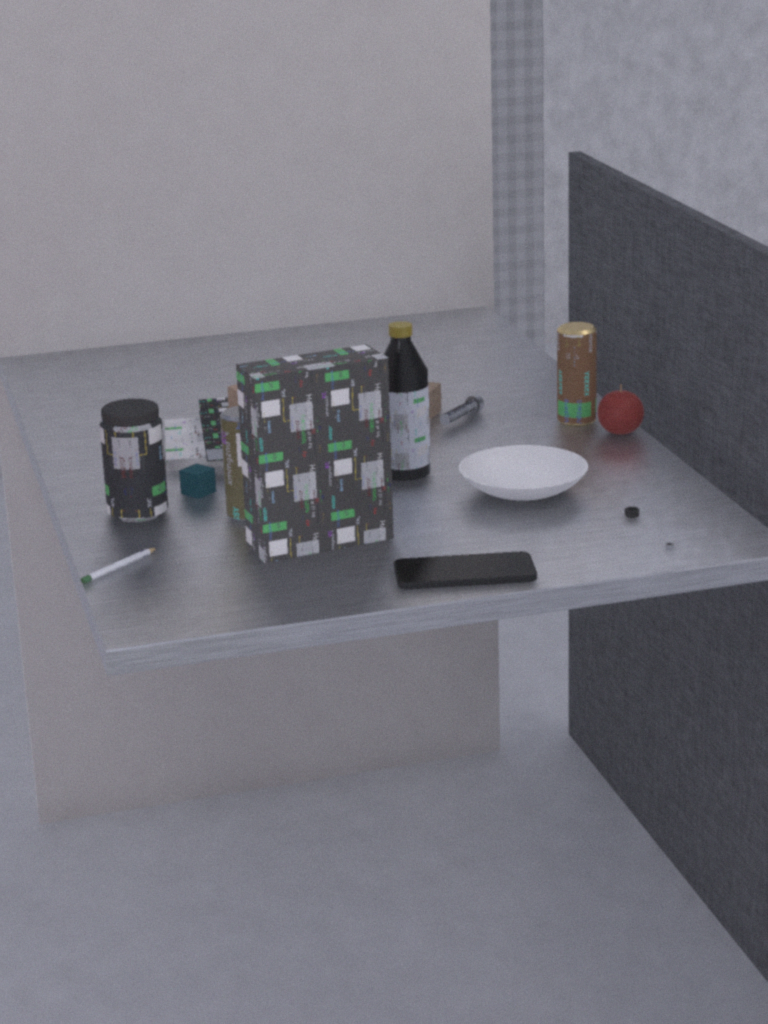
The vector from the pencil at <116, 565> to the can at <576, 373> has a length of 0.7 metres.
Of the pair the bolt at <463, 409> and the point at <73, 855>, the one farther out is the point at <73, 855>.
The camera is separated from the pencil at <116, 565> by 2.4 metres.
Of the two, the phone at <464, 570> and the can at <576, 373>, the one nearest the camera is the phone.
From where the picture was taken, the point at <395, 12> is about 3.2 metres away.
